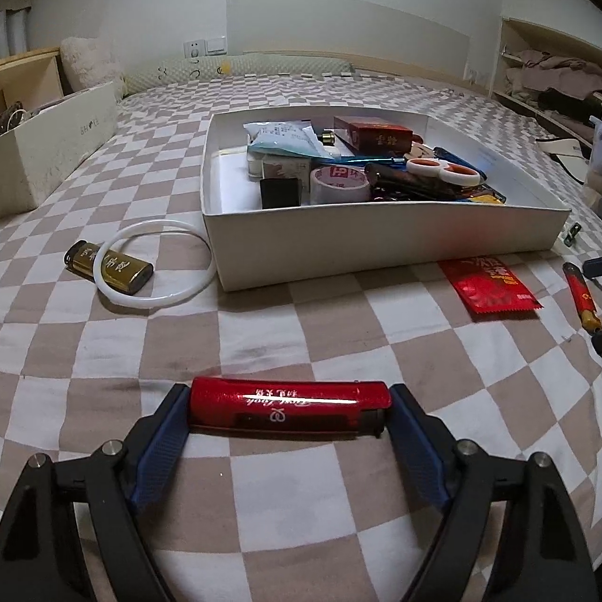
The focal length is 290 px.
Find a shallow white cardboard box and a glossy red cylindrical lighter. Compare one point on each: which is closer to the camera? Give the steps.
Shallow white cardboard box: pixel (384, 238), depth ≈ 14.6 cm
Glossy red cylindrical lighter: pixel (287, 404), depth ≈ 10.2 cm
Compare the depths: 10.2 < 14.6
Closer to the camera: glossy red cylindrical lighter
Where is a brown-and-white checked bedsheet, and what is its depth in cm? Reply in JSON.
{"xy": [289, 329], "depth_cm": 13.8}
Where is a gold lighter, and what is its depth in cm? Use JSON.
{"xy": [110, 267], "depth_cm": 15.3}
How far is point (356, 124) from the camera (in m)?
0.220
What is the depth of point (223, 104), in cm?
48.6
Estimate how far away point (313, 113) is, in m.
0.306
